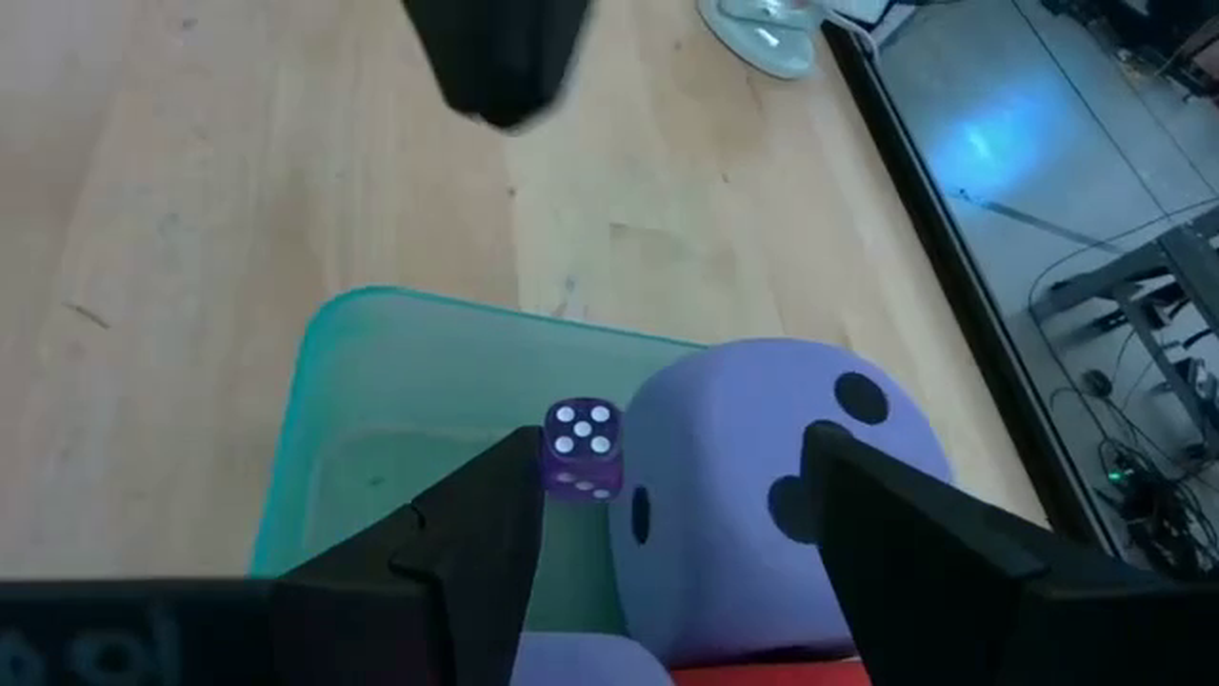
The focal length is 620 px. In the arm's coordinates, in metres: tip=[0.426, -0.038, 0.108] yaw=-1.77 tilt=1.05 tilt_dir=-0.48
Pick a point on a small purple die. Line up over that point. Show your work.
Small purple die: pixel (581, 427)
Going straight down, the gripper lands at: (498, 582)
Gap right in the picture ≈ -0.018 m (as if seen from straight overhead; perspective puts the point's pixel right of the landing spot)
Gap up in the picture ≈ -0.002 m
Picture right, in the arm's axes = (cos(yaw), sin(yaw)) = (cos(-1.77), sin(-1.77)) = (-0.198, -0.980)
Picture up, in the arm's axes = (-sin(yaw), cos(yaw)) = (0.980, -0.198)
Move = gap right × picture right + gap up × picture up = -0.018 × (-0.198, -0.980) + (-0.002) × (0.980, -0.198) = (0.002, 0.018) m
Target = tip + move = (0.426, -0.038) + (0.002, 0.018) = (0.428, -0.020) m
Length of the move = √(0.002² + 0.018²) = 0.018 m
Lined up before moving (within 0.02 m)? 0.018 < 0.02, so yes
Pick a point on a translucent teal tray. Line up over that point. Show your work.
Translucent teal tray: pixel (429, 370)
Going straight down, the gripper lands at: (498, 582)
Gap right in the picture ≈ -0.033 m
Gap up in the picture ≈ 0.062 m
Picture right, in the arm's axes = (cos(yaw), sin(yaw)) = (cos(-1.77), sin(-1.77)) = (-0.198, -0.980)
Picture up, in the arm's axes = (-sin(yaw), cos(yaw)) = (0.980, -0.198)
Move = gap right × picture right + gap up × picture up = -0.033 × (-0.198, -0.980) + 0.062 × (0.980, -0.198) = (0.067, 0.020) m
Target = tip + move = (0.426, -0.038) + (0.067, 0.020) = (0.493, -0.018) m
Length of the move = √(0.067² + 0.020²) = 0.070 m
Lined up before moving (within 0.02 m)? 0.070 ≥ 0.02, so no
